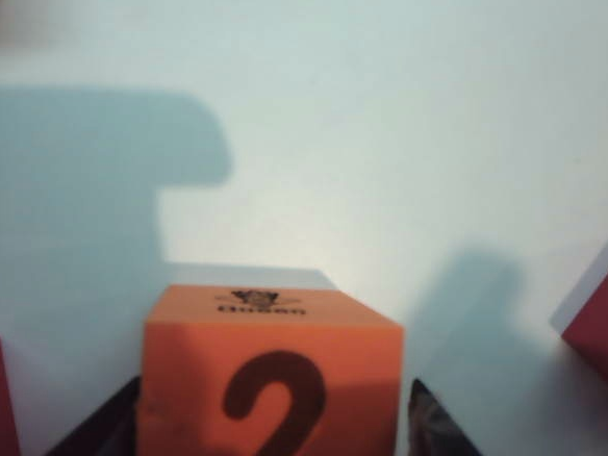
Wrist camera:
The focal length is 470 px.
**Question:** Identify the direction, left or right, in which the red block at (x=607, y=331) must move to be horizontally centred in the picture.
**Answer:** left

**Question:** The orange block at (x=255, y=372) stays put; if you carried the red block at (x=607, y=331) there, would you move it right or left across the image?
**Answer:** left

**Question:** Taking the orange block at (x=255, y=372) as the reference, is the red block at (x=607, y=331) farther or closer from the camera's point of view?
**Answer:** farther

